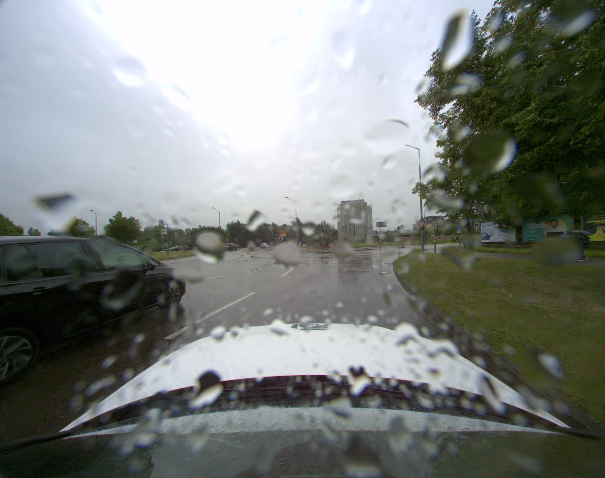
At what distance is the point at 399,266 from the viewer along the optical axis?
11.6 metres

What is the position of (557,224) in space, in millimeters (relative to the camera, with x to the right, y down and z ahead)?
(25187, -1288, 22685)

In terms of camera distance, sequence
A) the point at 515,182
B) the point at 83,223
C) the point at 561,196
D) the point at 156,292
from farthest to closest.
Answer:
1. the point at 83,223
2. the point at 561,196
3. the point at 515,182
4. the point at 156,292

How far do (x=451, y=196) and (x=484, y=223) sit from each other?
2138cm

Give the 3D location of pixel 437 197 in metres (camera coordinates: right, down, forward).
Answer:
(8.34, -2.53, 14.44)

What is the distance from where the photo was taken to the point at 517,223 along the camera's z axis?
31.1 metres

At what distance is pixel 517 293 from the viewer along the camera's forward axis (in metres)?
5.78

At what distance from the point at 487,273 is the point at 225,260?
15382 mm

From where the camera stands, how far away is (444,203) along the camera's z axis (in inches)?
603

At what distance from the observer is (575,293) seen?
586 cm

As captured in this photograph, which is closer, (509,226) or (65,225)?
(509,226)

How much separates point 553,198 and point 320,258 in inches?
848

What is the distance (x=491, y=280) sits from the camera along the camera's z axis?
7559 mm

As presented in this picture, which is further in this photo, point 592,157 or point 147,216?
point 147,216

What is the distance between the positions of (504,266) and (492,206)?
15.0 ft

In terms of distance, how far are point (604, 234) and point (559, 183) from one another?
2092 cm

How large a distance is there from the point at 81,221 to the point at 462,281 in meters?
83.6

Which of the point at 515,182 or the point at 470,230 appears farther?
the point at 470,230

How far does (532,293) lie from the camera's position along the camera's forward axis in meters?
5.82

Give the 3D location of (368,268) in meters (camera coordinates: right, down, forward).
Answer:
(3.16, 1.54, 11.63)

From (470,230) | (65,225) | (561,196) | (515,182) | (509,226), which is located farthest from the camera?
(65,225)

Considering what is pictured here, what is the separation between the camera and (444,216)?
51.5 feet

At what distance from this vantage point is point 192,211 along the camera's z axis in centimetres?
2025
